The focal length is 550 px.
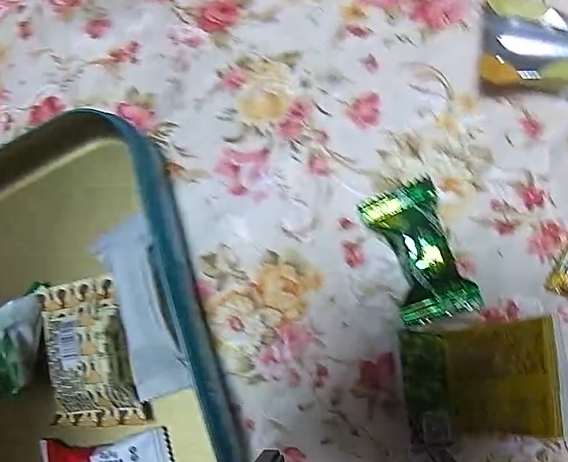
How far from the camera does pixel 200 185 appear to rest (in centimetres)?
25.3

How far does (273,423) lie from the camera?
23.0cm

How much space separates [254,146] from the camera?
0.250m

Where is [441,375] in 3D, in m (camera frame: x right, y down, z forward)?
(0.063, 0.057, 0.209)

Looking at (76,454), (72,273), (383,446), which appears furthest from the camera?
(72,273)

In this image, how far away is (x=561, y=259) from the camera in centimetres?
20.8

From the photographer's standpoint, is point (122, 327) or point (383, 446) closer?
point (383, 446)

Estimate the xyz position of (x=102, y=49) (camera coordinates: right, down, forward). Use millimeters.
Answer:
(-99, -100, 277)

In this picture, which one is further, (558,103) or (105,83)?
(105,83)

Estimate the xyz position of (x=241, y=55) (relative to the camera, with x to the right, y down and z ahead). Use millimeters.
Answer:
(-22, -85, 256)

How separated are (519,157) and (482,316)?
71mm

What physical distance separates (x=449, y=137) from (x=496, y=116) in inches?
0.93

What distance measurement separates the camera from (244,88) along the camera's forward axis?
25.4 cm

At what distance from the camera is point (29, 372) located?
237 mm

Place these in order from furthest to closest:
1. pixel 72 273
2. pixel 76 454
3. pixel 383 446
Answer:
pixel 72 273
pixel 76 454
pixel 383 446

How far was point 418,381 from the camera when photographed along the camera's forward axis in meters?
0.212

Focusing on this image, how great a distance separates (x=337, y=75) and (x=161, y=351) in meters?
0.143

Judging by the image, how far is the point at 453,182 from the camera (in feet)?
0.742

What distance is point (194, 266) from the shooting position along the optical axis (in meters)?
0.247

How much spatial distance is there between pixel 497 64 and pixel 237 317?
0.510 ft

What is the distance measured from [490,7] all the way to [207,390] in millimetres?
203

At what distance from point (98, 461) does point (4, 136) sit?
187 mm

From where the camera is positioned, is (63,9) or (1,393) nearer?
(1,393)
